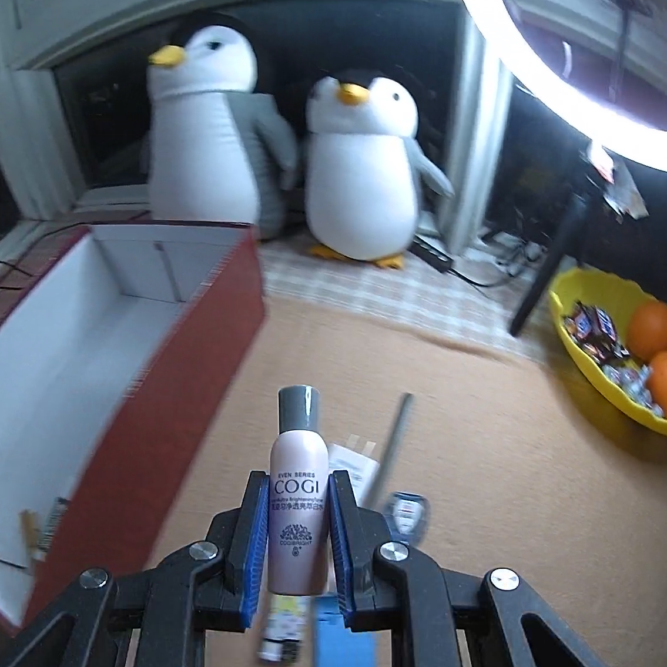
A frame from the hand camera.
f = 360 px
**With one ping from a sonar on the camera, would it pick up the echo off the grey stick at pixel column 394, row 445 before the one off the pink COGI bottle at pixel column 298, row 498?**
no

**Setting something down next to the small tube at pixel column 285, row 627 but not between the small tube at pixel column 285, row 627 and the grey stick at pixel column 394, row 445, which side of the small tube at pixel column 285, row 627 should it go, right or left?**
left

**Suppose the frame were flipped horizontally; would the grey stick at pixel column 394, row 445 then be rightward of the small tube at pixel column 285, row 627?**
no

